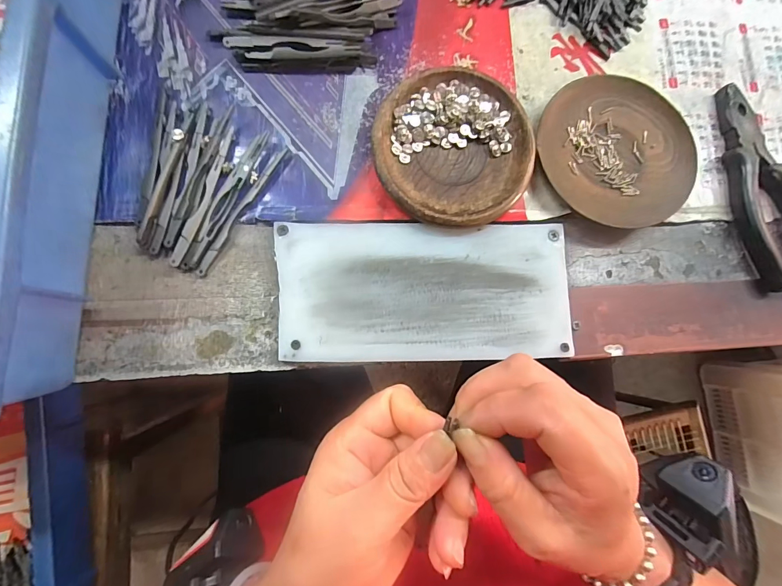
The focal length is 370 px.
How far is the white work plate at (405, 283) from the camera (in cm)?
25.2
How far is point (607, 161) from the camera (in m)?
0.266
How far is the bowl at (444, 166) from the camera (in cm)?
26.2
